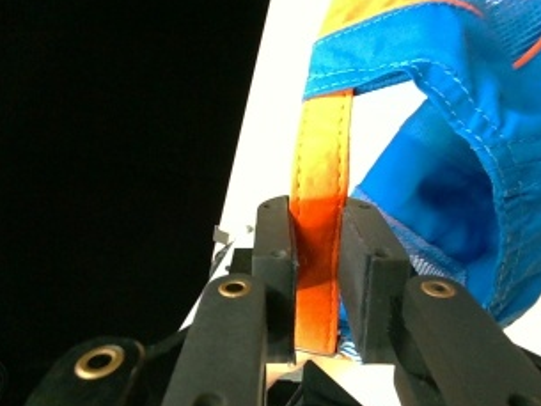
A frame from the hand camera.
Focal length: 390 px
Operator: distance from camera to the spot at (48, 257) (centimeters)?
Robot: 111 cm
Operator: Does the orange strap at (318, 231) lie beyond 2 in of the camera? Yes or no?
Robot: yes
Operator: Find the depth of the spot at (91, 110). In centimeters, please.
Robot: 104 cm
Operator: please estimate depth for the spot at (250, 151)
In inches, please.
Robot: 23 in
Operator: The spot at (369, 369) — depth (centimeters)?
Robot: 38 cm
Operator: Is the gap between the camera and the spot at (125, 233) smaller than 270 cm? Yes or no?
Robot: yes
